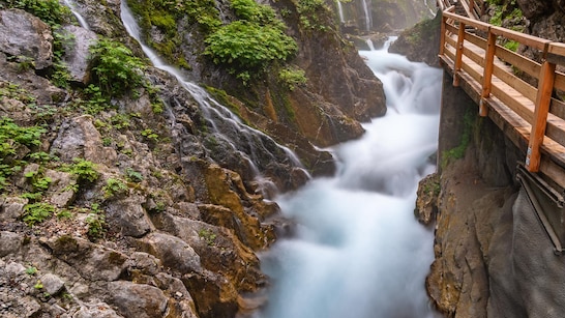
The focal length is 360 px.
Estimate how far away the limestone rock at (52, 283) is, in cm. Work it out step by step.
Endpoints: (43, 275), (60, 292)
True span: about 21.3 cm
Apparent span = sqrt((60 - 43)^2 + (292 - 275)^2) = 24 px
Depth = focal length * true span / apparent span = 360 * 21.3 / 24 = 319.5 cm
